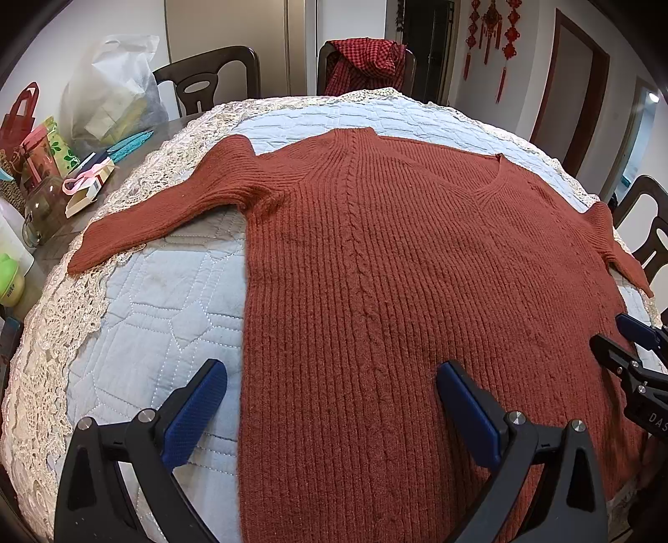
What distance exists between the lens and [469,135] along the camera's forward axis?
32.4 cm

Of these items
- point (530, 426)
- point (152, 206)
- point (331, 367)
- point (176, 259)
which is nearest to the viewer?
point (530, 426)

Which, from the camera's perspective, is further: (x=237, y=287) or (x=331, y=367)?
(x=237, y=287)

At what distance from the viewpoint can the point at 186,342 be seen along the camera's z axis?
11.5cm

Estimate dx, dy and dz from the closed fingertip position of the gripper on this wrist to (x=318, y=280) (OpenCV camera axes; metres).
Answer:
(-0.006, -0.039, 0.001)

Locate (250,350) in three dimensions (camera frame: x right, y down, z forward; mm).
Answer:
(-35, 28, 108)

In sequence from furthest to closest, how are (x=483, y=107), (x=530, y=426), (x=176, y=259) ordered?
(x=483, y=107)
(x=176, y=259)
(x=530, y=426)

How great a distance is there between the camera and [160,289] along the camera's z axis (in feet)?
0.443

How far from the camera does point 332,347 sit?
109 millimetres

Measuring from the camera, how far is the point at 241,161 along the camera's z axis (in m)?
0.170

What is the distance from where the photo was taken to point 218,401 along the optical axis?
9.5 cm

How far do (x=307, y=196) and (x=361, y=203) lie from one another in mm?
38

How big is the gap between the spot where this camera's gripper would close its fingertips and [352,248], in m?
0.060

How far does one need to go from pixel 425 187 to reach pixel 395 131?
0.532ft

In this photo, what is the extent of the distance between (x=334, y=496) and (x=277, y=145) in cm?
30.7

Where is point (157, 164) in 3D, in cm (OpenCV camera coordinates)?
(-23.6, -16.8, 26.4)

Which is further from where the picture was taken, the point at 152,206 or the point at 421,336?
the point at 152,206

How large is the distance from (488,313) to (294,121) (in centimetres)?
34.5

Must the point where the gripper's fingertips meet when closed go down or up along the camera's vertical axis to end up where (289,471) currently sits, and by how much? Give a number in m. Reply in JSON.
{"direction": "down", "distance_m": 0.034}

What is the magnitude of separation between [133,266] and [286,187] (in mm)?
126

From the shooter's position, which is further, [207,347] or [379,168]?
[379,168]

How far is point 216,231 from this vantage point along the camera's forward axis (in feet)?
0.543

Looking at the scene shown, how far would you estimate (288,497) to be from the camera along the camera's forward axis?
7.0cm

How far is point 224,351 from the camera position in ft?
0.373

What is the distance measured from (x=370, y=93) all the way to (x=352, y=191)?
1.345ft

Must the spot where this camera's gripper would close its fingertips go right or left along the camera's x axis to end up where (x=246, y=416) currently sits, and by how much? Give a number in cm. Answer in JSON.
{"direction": "left", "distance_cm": 3.3}

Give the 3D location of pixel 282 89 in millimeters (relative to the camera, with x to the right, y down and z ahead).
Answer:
(-193, -796, 796)
